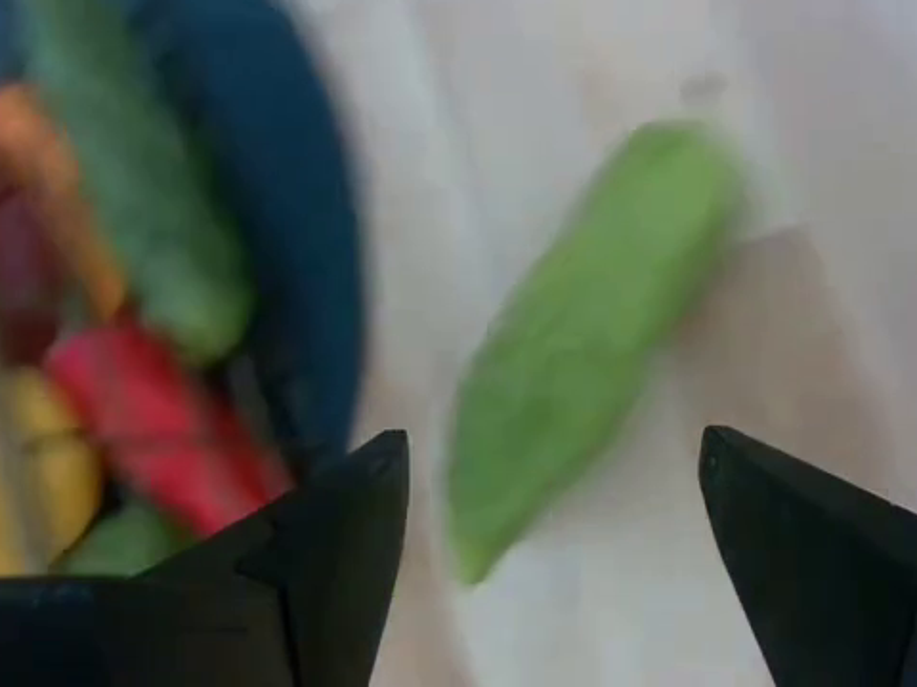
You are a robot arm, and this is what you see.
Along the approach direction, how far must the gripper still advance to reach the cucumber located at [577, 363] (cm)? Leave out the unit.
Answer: 4.5
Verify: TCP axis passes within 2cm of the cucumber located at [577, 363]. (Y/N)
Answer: Y.
